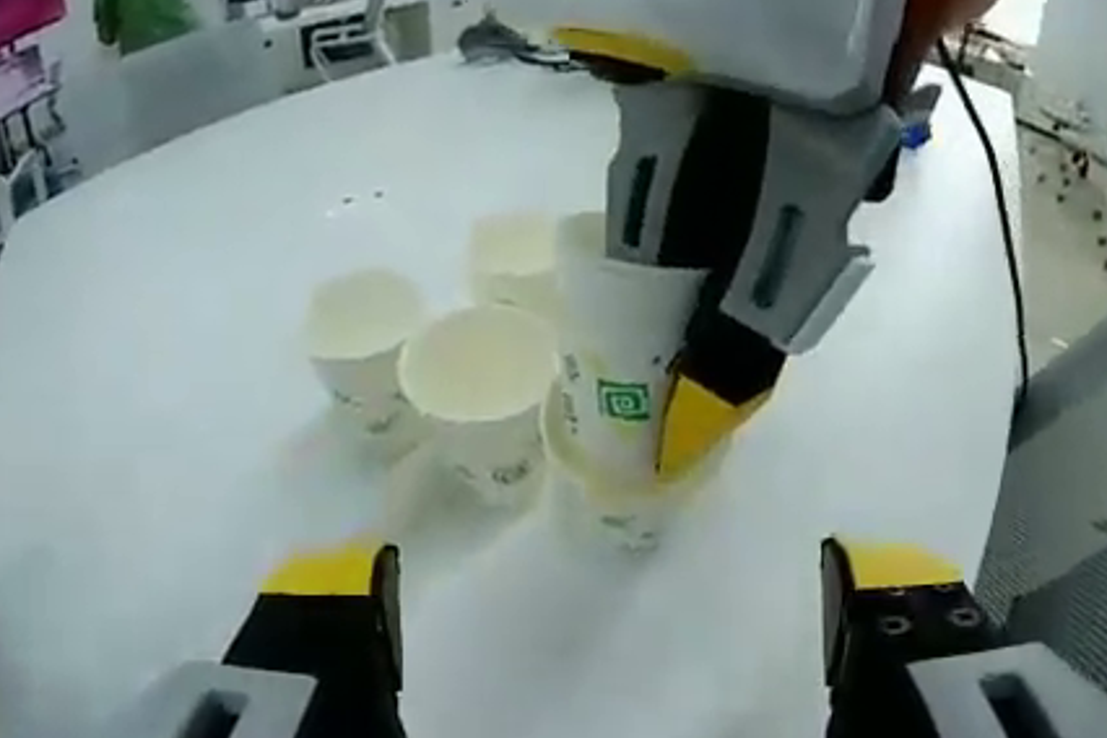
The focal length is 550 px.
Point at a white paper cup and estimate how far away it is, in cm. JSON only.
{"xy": [476, 370], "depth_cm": 24.2}
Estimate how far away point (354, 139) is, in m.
0.694
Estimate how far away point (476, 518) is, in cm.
25.3
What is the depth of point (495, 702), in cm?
17.8
